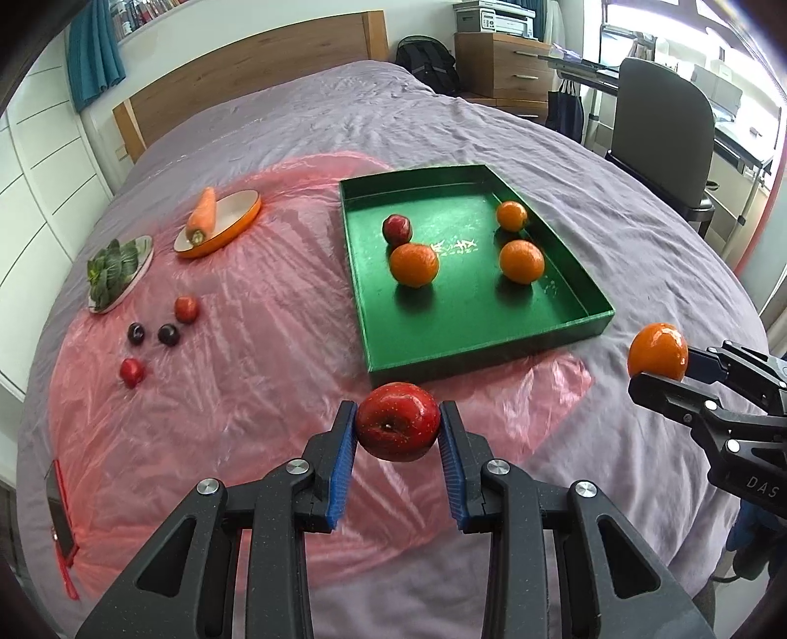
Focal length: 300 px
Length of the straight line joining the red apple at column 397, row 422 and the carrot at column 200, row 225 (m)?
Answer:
approximately 0.444m
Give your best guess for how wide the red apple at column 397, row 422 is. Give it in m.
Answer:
approximately 0.030m
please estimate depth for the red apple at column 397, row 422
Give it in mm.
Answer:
approximately 99mm
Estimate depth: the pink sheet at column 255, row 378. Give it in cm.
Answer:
approximately 23.7cm
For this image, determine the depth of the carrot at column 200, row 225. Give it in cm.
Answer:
approximately 36.9cm
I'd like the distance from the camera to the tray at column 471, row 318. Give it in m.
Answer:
approximately 0.262m
